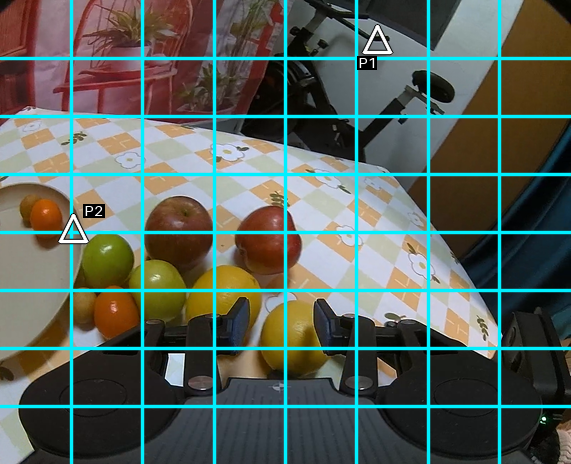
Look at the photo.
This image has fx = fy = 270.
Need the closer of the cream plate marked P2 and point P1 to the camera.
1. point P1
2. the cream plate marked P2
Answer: 2
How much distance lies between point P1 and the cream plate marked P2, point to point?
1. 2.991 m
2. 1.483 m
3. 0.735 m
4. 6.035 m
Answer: 2
